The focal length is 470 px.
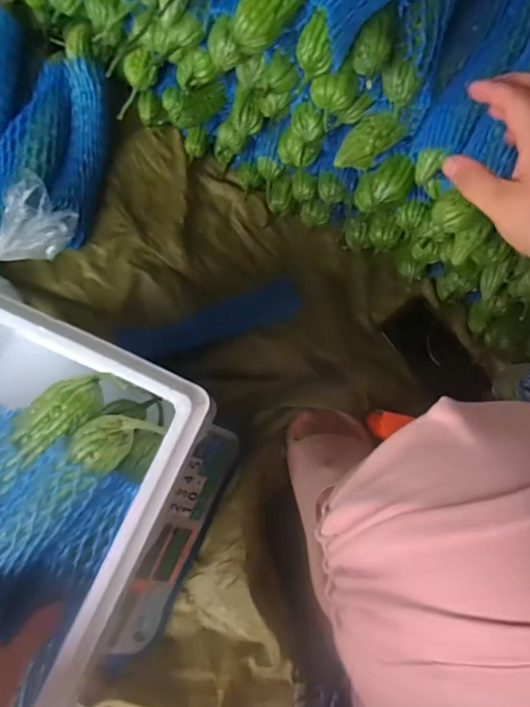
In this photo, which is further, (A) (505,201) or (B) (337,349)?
(B) (337,349)

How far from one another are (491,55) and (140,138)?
460 millimetres

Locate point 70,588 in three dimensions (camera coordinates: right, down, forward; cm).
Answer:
(-16.5, 19.9, 39.9)

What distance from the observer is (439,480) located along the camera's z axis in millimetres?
194

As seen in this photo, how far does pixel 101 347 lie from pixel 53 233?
23.9 cm

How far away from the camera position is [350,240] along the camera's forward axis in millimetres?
658

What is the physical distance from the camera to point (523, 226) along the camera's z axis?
0.308 m

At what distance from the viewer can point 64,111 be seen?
62.4 cm

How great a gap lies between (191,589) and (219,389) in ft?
0.825

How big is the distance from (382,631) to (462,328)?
0.537 meters

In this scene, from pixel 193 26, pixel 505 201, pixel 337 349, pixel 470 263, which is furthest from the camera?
pixel 337 349

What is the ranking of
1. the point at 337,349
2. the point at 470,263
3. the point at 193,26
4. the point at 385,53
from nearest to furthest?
the point at 385,53
the point at 193,26
the point at 470,263
the point at 337,349

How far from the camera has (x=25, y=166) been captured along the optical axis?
0.603 m

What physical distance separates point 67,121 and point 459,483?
663 millimetres

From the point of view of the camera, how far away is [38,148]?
61.1cm

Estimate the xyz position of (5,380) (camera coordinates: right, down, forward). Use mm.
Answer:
(-286, 29, 517)

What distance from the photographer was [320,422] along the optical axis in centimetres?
62.1

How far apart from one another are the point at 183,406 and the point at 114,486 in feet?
0.332

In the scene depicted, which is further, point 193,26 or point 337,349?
point 337,349

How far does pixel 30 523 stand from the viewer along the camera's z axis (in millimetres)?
384

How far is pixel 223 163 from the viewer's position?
2.227 feet

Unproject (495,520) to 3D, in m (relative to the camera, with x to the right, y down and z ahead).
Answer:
(0.085, 0.061, 0.172)
